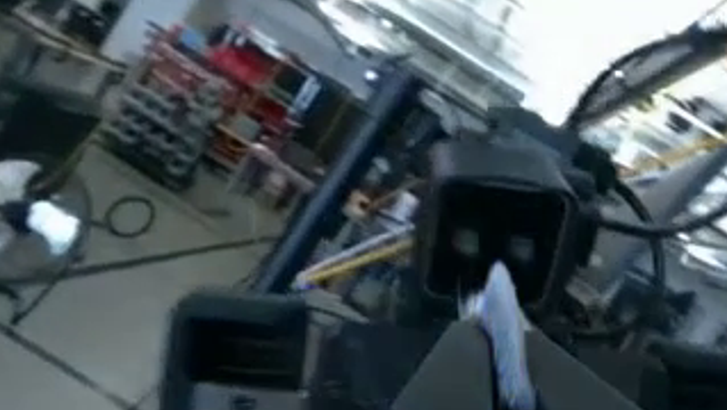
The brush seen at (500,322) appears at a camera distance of 0.10 meters.
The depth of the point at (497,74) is 4.80 meters.
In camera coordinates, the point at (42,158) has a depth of 3.18 meters.
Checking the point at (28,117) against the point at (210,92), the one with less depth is the point at (28,117).
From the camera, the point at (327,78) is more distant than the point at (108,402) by 2.26 meters.
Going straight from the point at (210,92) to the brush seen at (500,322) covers 4.95 meters.
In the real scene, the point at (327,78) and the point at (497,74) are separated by 1.13 meters, point to point.
